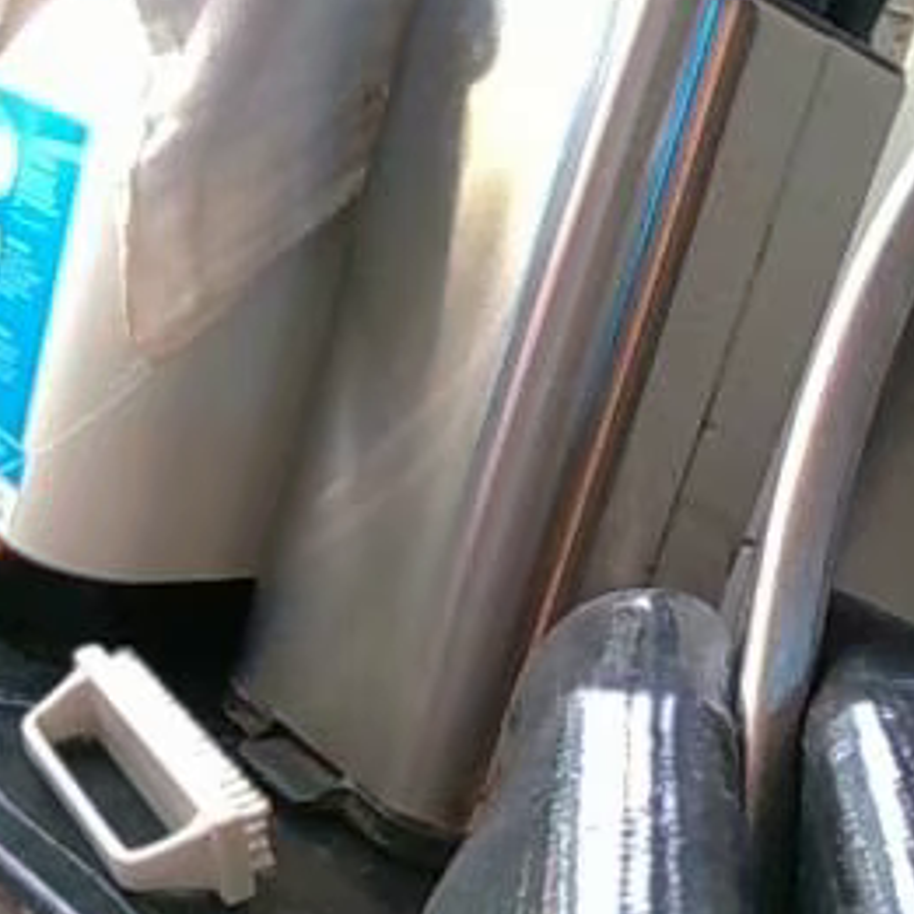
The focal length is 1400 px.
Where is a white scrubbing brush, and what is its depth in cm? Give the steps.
Position in the image: (148, 782)
Edge pixels: (91, 839), (206, 736)
Size in the image = √((206 - 91)² + (839 - 736)²) = 154 px
Actual size ≈ 3.5 cm
Depth = focal length × actual size / size in the image = 1400 × 3.5 / 154 = 31.8 cm
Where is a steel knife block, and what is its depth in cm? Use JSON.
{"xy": [541, 386], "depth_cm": 34.4}
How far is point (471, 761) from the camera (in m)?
0.364
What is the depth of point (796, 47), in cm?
34.1
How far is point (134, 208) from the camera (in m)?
0.344
